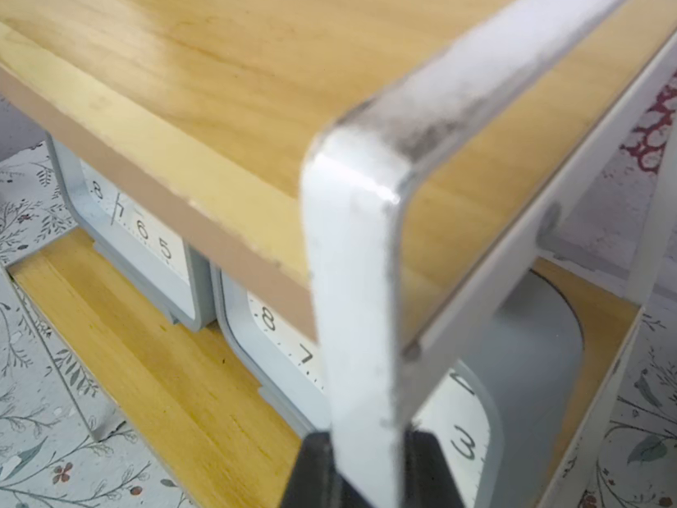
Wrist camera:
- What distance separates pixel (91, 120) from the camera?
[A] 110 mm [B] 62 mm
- A
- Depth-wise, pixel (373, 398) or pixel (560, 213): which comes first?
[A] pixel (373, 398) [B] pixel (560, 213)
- A
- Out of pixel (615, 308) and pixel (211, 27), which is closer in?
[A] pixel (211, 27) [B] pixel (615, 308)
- A
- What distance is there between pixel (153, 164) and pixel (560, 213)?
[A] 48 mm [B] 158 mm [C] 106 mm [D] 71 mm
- D
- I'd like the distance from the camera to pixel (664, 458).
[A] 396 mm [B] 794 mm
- A
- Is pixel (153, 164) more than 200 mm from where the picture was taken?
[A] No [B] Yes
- A
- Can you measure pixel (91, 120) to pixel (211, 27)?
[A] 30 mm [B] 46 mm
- B
